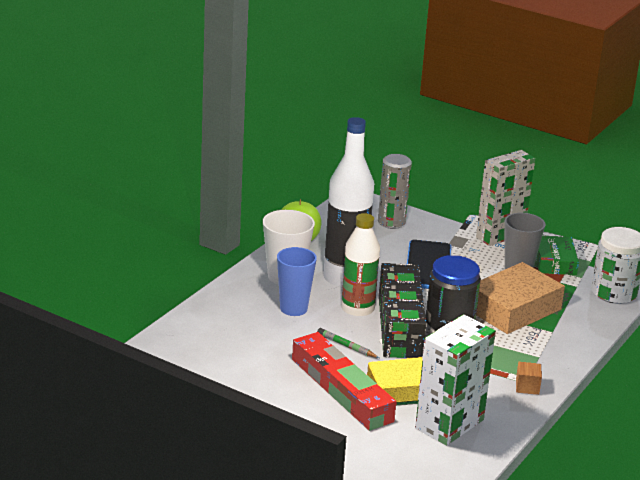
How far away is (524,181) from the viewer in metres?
2.834

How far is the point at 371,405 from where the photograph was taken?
2330 millimetres

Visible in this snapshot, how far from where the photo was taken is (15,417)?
197.1cm

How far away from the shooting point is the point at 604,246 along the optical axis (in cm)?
267.3

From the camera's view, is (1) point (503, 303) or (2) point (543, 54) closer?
(1) point (503, 303)

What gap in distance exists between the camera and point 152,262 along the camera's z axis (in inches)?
159.56

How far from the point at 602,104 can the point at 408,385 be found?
8.647 ft

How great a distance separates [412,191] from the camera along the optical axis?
448.7 cm

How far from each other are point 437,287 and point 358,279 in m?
0.135

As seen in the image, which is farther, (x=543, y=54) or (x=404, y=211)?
(x=543, y=54)

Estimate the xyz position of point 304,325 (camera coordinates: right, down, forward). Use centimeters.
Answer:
(-2.6, 14.3, 258.9)

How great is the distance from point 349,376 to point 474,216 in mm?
665

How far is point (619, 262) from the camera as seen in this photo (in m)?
2.660

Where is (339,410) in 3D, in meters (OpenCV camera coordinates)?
(0.030, 0.262, 2.384)

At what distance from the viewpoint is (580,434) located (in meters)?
3.500

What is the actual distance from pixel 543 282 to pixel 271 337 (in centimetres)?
48.3

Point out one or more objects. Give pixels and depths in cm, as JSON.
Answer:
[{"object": "jar", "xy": [617, 266], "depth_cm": 266.5}]

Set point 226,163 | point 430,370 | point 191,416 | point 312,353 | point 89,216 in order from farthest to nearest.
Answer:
point 89,216 > point 226,163 > point 312,353 > point 430,370 > point 191,416
